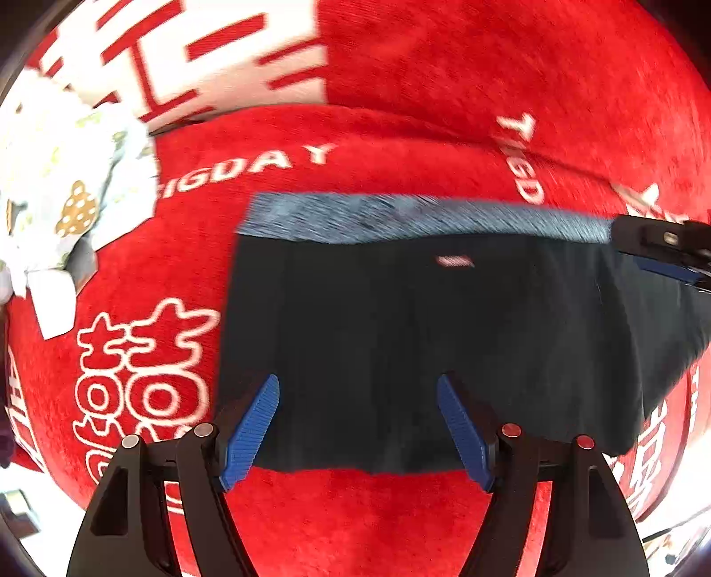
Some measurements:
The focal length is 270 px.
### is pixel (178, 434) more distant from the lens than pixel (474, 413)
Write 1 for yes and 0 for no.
1

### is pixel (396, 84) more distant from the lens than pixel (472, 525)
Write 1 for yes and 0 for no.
1

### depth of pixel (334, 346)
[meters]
Roughly 0.160 metres.

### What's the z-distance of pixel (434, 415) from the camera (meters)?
I'd estimate 0.148 metres.

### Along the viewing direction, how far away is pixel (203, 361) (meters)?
Approximately 0.164 metres.

